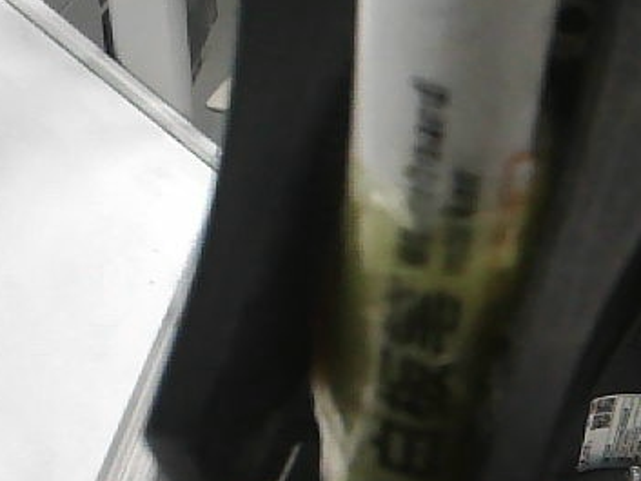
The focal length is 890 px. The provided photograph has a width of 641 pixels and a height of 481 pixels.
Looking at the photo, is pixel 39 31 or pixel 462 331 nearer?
pixel 462 331

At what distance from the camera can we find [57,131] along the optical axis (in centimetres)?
40.4

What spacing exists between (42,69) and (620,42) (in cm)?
38.9

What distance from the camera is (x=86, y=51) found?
45.4 centimetres

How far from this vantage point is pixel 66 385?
1.073 ft

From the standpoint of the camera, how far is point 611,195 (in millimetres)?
65

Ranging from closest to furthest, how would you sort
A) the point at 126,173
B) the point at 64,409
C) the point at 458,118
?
the point at 458,118
the point at 64,409
the point at 126,173

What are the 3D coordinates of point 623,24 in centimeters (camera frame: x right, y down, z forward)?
(2.4, -1.7, 6.8)

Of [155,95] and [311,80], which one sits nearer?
[311,80]

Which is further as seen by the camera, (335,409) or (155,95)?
(155,95)

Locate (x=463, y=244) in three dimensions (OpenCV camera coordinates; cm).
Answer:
(1.0, 0.0, 6.3)

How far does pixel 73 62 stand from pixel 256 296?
40.3cm

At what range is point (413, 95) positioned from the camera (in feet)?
0.197

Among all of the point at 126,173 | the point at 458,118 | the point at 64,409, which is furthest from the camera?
the point at 126,173

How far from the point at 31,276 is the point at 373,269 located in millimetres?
300

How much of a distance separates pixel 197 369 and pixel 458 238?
0.022 meters

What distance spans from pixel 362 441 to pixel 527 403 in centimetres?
1.5

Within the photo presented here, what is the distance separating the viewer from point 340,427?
77 millimetres

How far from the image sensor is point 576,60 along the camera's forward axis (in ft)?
0.269

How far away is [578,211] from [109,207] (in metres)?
0.354

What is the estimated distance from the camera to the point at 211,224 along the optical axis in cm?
6.9

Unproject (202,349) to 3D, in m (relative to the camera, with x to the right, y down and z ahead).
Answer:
(-0.009, 0.008, 0.068)

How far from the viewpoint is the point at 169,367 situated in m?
0.069
